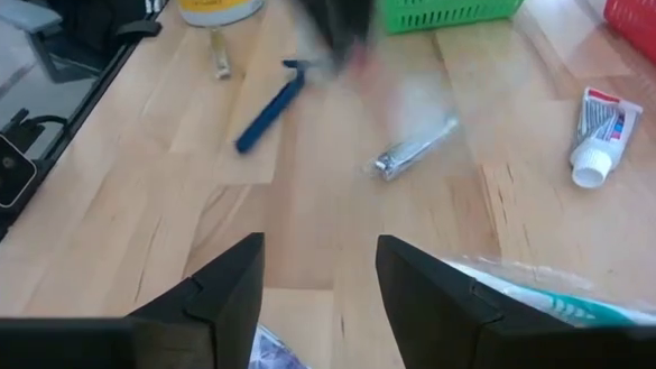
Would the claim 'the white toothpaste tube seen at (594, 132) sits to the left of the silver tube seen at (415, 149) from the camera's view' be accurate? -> no
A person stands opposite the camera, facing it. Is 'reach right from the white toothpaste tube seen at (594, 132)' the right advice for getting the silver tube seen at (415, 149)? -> yes
